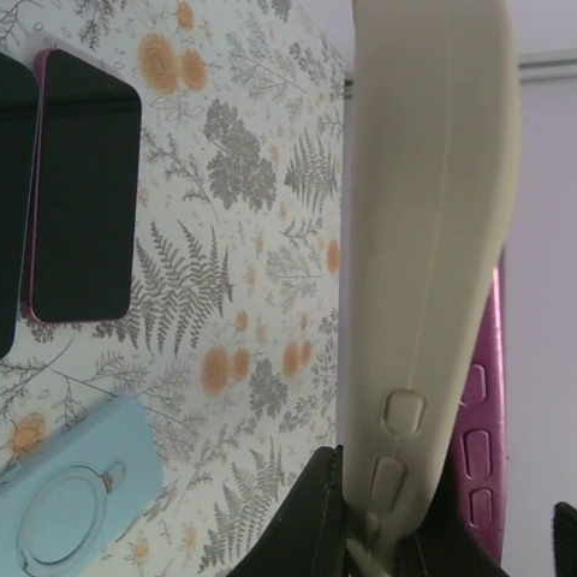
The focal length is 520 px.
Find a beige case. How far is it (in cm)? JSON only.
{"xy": [438, 93], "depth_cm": 5.3}
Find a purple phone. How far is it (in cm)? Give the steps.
Position in the image: (76, 287)
Edge pixels: (76, 322), (89, 63)
Span in the image = √((89 − 76)² + (322 − 63)²) = 259 px
Actual span ≈ 14.7 cm
Depth = focal length × actual span ÷ span in the image = 520 × 14.7 ÷ 259 = 29.5 cm
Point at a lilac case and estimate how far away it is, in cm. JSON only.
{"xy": [476, 444], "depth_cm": 7.7}
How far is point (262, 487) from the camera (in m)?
0.519
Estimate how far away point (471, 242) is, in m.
0.058
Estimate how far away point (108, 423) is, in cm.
31.1
